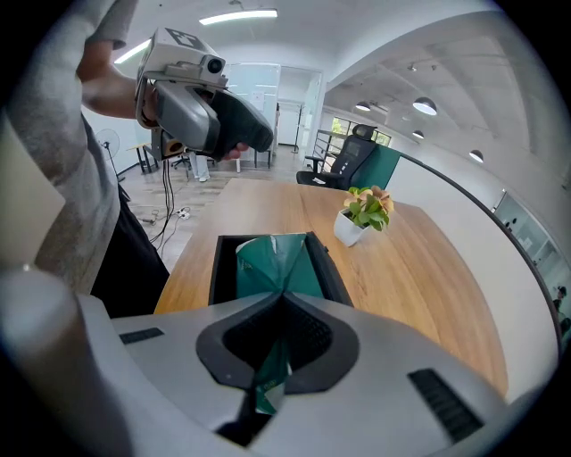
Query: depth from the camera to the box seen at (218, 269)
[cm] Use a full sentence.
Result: The depth of the box seen at (218, 269) is 13.1 cm.
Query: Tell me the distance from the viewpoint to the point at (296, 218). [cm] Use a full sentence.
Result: Seen from the camera, the point at (296, 218) lies at a depth of 35.9 cm.
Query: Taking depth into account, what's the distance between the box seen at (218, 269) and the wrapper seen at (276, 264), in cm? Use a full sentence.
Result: Between the box seen at (218, 269) and the wrapper seen at (276, 264), the distance is 6.4 cm.
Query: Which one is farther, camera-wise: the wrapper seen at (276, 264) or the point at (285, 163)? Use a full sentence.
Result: Of the wrapper seen at (276, 264) and the point at (285, 163), the more distant from the viewpoint is the point at (285, 163).
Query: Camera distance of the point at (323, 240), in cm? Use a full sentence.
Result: The distance from the camera to the point at (323, 240) comes out to 31.0 cm.
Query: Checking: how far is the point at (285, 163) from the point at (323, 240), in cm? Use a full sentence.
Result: The vector from the point at (285, 163) to the point at (323, 240) has a length of 345.2 cm.
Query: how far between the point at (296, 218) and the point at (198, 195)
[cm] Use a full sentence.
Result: As the crow flies, the point at (296, 218) to the point at (198, 195) is 201.6 cm.
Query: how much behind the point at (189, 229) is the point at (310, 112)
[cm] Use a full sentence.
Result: Relative to the camera, the point at (310, 112) is deeper than the point at (189, 229) by 158.2 cm.
